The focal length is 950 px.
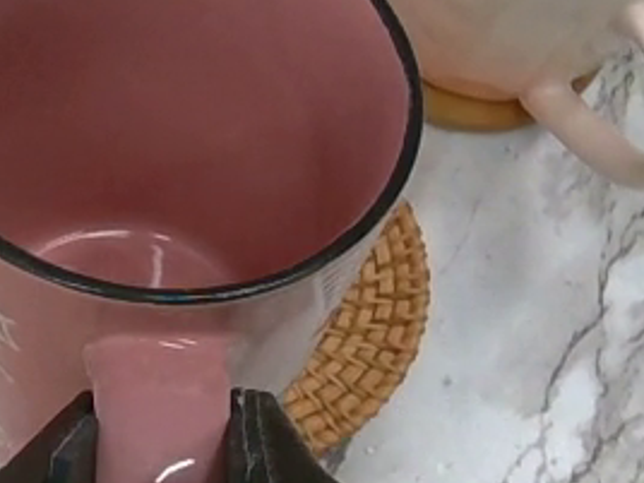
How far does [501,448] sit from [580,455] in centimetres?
2.4

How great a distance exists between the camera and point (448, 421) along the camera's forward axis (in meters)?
0.28

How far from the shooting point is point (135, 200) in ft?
0.72

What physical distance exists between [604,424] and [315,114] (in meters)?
0.16

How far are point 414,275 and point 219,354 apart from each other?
0.500ft

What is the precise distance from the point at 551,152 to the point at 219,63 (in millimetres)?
148

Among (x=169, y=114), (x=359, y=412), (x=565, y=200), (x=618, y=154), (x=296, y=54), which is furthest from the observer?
(x=565, y=200)

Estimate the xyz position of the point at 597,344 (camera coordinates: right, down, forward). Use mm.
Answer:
(81, 31, 289)

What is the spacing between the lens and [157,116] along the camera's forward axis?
0.20 meters

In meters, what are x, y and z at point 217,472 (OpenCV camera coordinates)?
(-0.014, 0.030, 0.121)

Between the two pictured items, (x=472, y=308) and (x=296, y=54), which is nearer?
(x=296, y=54)

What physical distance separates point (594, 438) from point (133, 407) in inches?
7.64

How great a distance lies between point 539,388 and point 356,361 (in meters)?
0.06

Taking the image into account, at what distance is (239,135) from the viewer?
0.19 meters

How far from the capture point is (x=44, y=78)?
7.03 inches

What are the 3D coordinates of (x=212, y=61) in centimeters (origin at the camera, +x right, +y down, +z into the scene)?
(-2.1, -3.5, 18.3)

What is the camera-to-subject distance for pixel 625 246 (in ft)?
0.98

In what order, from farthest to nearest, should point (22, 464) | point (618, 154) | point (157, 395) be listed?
1. point (618, 154)
2. point (157, 395)
3. point (22, 464)

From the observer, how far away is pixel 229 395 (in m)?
0.13

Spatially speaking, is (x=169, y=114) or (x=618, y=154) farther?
(x=618, y=154)

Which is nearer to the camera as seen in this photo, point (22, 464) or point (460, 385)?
point (22, 464)

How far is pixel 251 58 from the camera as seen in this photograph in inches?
7.05

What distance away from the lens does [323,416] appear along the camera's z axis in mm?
266
